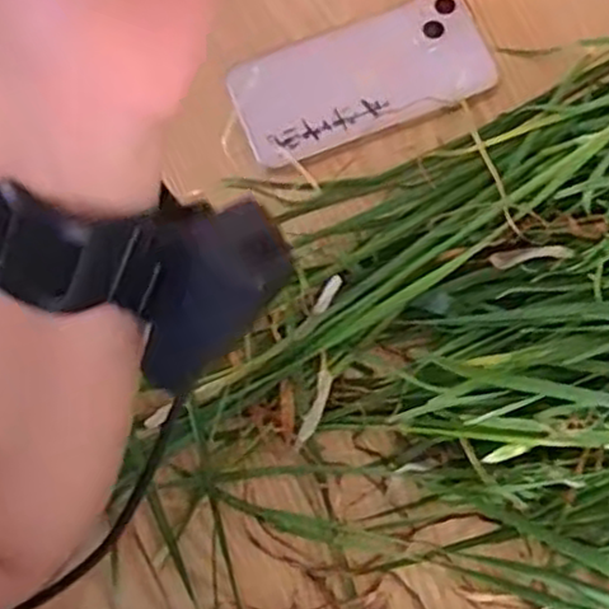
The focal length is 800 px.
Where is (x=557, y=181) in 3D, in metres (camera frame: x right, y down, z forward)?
(0.127, -0.062, 0.397)

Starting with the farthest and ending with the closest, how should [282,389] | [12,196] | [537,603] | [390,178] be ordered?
[390,178] > [282,389] > [537,603] > [12,196]

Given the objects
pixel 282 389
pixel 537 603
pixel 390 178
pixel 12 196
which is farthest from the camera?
pixel 390 178

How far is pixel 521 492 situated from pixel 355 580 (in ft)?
0.29

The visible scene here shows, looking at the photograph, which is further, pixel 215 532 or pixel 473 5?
pixel 473 5

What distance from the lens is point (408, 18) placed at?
18.37 inches

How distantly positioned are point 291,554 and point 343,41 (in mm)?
286

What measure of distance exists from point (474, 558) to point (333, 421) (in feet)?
0.31

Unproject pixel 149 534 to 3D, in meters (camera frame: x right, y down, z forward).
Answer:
(-0.076, 0.112, 0.390)

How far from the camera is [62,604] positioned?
38.6 cm

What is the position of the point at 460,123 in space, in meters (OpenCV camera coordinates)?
(0.089, -0.103, 0.454)

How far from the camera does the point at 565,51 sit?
0.45 meters

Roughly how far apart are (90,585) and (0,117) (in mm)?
251

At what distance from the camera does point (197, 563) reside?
1.269 feet

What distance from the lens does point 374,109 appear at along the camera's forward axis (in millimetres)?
451

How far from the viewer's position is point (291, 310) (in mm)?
414

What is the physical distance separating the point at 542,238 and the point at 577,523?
0.451ft

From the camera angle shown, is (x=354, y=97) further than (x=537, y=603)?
Yes

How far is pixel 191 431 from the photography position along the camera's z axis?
40.3cm

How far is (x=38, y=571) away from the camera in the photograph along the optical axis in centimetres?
33.9

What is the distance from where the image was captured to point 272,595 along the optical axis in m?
0.38

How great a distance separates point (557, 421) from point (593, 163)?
0.13m

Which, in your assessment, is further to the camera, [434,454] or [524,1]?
[524,1]
